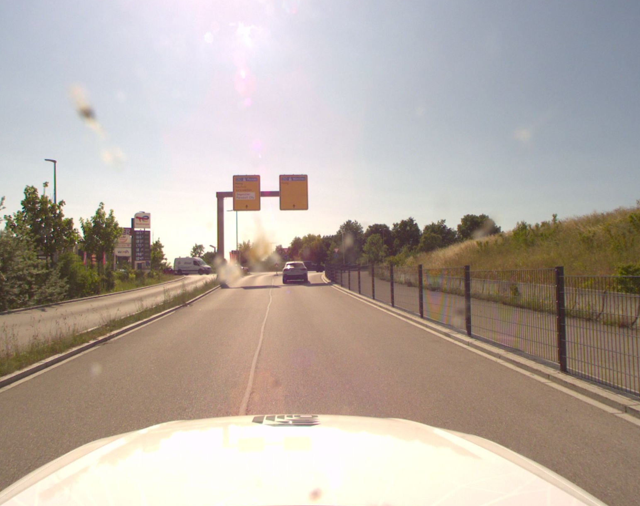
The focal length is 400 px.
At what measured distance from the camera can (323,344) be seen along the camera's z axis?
7543mm

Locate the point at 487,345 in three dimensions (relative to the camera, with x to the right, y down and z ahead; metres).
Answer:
(2.74, 1.53, 7.03)

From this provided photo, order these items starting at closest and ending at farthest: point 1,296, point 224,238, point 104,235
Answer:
1. point 1,296
2. point 104,235
3. point 224,238

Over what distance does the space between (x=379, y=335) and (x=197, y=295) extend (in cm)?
1327

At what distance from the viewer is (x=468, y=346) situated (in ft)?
24.1

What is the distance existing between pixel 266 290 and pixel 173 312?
977 centimetres

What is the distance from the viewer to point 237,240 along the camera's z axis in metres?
49.6

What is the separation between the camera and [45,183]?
57.8 ft

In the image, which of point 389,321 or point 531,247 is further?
point 531,247

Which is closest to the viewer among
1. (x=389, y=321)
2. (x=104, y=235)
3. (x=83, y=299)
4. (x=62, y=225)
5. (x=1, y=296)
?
(x=389, y=321)

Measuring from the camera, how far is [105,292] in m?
20.7

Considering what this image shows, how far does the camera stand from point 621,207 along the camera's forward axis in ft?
91.9

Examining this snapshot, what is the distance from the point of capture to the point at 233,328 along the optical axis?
31.3 feet

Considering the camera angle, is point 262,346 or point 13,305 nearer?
point 262,346

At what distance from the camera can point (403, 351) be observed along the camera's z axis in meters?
6.91

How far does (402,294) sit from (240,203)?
744 inches

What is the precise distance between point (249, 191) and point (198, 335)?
25908 mm

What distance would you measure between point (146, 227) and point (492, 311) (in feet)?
99.0

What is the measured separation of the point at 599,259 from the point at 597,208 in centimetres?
896

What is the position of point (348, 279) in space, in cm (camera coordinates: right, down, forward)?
(132, 135, 2058)

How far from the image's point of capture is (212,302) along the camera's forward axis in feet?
55.3

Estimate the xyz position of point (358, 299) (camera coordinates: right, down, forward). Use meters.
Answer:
(1.43, 1.83, 16.16)

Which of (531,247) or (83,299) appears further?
(531,247)
